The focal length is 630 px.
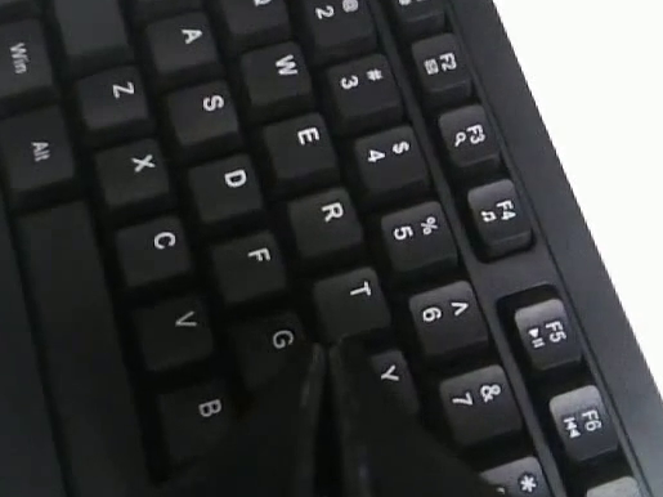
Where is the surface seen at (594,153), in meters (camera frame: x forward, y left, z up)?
(0.171, -0.070, 0.025)

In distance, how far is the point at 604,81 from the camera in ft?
0.58

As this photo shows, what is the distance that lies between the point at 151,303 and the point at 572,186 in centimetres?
10.1

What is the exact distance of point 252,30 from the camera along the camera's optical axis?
0.15m

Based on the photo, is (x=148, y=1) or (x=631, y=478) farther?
(x=148, y=1)

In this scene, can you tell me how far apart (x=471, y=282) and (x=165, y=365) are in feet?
0.23

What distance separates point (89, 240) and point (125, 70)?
0.138 feet

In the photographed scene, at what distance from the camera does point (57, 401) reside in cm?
13.6

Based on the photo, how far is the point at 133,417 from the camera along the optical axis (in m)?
0.13

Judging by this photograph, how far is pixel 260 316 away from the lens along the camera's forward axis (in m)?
0.14

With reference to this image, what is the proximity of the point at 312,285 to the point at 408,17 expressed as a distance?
71 millimetres

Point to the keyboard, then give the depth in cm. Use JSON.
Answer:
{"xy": [229, 180], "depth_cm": 14.6}

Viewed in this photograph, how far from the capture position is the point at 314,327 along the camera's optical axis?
0.460 ft

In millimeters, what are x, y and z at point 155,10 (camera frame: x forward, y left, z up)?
(156, 43, 58)

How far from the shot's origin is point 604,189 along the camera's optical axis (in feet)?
0.55

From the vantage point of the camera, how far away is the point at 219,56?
15.4cm
